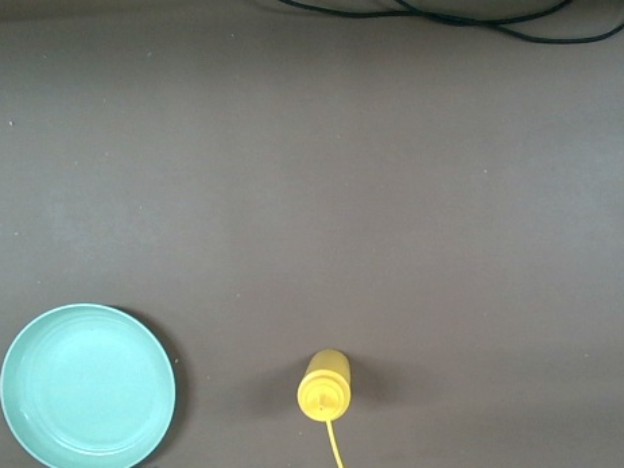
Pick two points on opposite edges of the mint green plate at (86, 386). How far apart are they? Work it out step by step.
True size: about 19.6 cm
Opposite edges: (0, 389), (174, 389)
Size in the image = 174 - 0 = 174 px
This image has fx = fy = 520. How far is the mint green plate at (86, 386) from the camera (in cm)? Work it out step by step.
Depth = focal length * true size / size in the image = 520 * 19.6 / 174 = 58.6 cm
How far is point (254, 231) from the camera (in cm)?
60.1
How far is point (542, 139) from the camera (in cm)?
59.5
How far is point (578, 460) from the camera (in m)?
0.61
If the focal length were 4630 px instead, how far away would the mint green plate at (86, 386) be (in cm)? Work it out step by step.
Depth = focal length * true size / size in the image = 4630 * 19.6 / 174 = 521.5 cm
